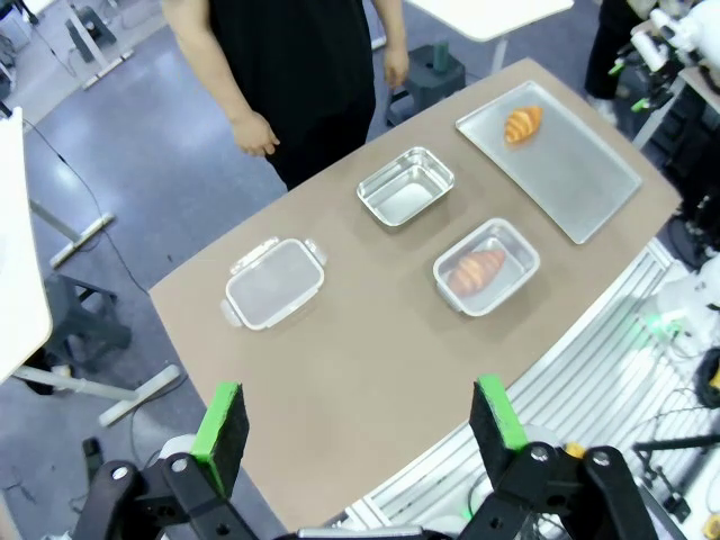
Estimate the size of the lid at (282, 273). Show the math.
Real size ≈ 20.5 cm
Endpoints: (233, 309), (316, 249)
Apparent size = √((316 − 233)² + (309 − 249)²) = 102 px
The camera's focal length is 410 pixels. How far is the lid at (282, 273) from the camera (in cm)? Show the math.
Distance from the camera = focal length × real size ÷ apparent size = 410 × 20.5 ÷ 102 = 82.4 cm
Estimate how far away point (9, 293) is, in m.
0.842
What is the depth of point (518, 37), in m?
2.329
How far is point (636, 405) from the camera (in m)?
0.784
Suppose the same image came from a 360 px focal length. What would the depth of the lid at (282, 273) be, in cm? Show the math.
Distance from the camera = focal length × real size ÷ apparent size = 360 × 20.5 ÷ 102 = 72.4 cm
